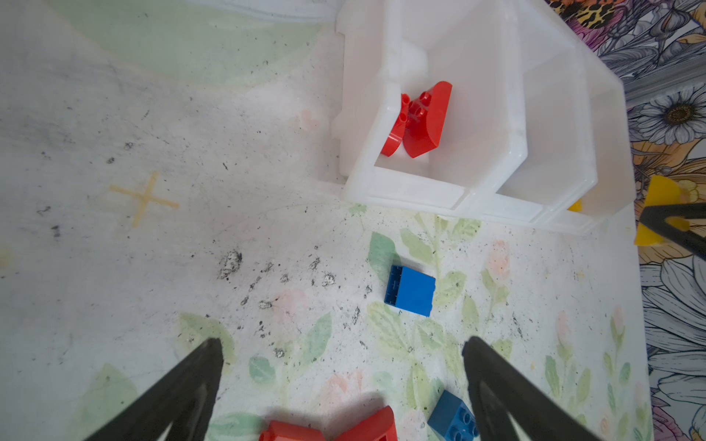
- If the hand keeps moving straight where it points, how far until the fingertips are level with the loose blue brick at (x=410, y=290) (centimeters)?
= 9
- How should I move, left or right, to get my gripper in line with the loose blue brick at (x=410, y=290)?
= right
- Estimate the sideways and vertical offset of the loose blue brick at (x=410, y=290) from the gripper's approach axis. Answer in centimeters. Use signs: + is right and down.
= [5, 5]
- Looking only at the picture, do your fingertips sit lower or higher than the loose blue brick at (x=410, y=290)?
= lower
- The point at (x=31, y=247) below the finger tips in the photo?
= no
